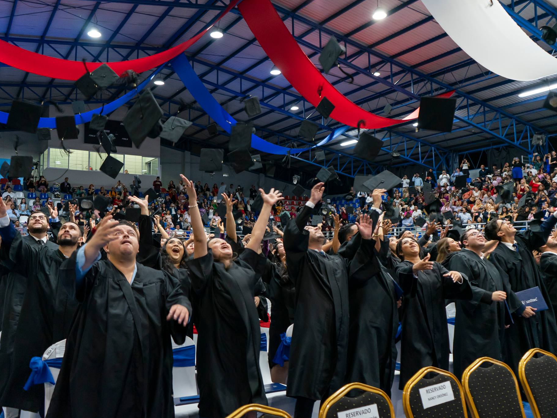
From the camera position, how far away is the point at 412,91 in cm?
1513

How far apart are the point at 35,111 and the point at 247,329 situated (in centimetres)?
505

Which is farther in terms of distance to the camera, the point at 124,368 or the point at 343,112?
the point at 343,112

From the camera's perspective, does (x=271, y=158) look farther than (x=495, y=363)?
Yes

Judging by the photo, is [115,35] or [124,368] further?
[115,35]

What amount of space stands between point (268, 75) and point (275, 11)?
8688mm

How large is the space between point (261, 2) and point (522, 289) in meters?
5.70

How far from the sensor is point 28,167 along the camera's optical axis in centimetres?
631

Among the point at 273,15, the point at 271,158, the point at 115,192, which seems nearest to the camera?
the point at 273,15

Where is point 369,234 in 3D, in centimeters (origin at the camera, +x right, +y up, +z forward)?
(63, -18, 323)

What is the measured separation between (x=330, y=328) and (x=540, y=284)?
2.72 m

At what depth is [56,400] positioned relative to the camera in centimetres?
229

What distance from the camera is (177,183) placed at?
2624 cm

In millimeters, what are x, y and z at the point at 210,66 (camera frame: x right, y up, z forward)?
(-2312, 4872, 15909)

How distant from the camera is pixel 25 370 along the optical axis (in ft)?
10.8

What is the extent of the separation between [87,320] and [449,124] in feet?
14.8

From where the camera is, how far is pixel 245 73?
16.3 m

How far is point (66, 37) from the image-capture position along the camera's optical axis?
13611 mm

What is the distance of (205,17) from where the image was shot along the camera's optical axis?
43.4ft

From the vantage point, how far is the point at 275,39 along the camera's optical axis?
26.2 feet

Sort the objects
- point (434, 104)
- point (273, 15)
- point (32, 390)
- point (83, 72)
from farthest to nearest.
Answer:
point (83, 72) > point (273, 15) > point (434, 104) > point (32, 390)

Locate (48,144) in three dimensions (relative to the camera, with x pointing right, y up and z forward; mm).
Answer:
(-10604, 2956, 21470)

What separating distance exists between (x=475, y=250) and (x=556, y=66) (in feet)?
12.3
